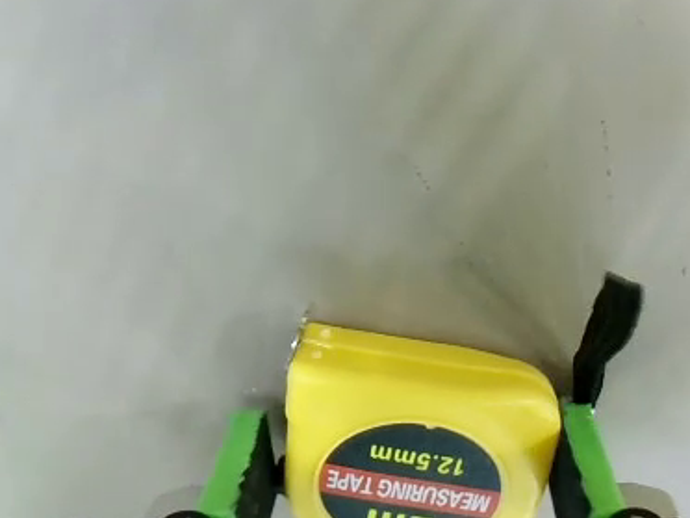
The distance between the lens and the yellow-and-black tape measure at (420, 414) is 13 centimeters.
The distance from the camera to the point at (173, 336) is 15 centimeters.
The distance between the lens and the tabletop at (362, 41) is 12 centimeters.
